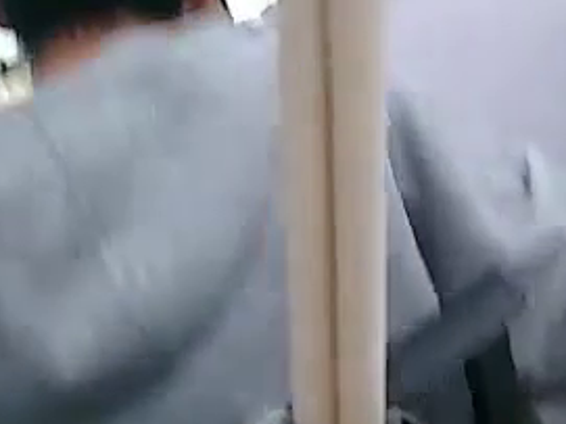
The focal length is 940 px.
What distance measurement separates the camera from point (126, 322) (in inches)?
24.34

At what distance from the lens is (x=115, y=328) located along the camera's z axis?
0.617 m

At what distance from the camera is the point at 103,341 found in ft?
2.015

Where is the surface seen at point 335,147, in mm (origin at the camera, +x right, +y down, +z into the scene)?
(6, -8, 116)

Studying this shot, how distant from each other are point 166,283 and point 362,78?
0.527 m

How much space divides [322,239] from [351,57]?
0.077ft

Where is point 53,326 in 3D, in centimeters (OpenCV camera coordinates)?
(-14.6, 7.4, 61.5)

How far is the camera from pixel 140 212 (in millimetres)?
645

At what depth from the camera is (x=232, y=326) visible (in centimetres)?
64.9

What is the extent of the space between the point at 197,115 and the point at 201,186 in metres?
0.053

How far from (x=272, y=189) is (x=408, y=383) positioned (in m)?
0.166

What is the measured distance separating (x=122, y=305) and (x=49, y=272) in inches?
2.07

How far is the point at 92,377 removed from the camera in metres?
0.612

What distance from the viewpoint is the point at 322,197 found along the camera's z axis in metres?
0.119

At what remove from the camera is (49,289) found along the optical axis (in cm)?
62.5

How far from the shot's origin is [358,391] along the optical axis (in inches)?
4.86

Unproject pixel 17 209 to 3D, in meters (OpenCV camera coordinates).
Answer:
(-0.172, -0.001, 0.636)
